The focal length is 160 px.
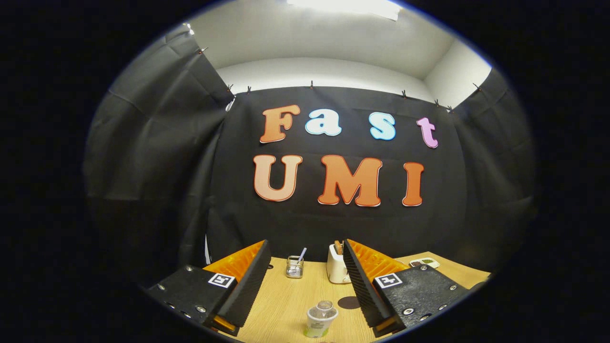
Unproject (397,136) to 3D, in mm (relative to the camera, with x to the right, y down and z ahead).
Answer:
(581, -309, 872)

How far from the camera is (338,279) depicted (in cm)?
46.8

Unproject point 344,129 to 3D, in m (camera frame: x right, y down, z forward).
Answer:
(0.222, -0.341, 0.905)

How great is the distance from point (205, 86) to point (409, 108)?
153.4cm

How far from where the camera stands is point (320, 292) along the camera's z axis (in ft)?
1.38

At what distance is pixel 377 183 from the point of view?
0.79 metres

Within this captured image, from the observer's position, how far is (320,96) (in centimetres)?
103.1

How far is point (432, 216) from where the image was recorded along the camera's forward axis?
733mm

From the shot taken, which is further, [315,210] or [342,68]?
[342,68]

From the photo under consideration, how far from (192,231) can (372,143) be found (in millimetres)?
1201

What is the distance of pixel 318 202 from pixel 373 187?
0.31 m

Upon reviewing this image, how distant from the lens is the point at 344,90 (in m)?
1.04

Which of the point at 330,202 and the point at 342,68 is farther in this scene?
the point at 342,68

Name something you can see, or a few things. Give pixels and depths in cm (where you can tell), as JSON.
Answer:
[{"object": "small clear bottle", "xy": [320, 319]}, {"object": "dark round coaster", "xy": [349, 302]}, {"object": "light wooden tabletop", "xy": [281, 300]}, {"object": "white toaster", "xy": [337, 269], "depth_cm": 48.3}, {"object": "small wire-mesh holder", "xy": [295, 267]}]

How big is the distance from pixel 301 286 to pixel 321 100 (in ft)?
4.14

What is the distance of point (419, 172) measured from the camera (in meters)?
0.80

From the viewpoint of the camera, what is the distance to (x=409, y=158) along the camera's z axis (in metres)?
0.83

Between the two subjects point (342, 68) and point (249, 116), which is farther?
point (342, 68)
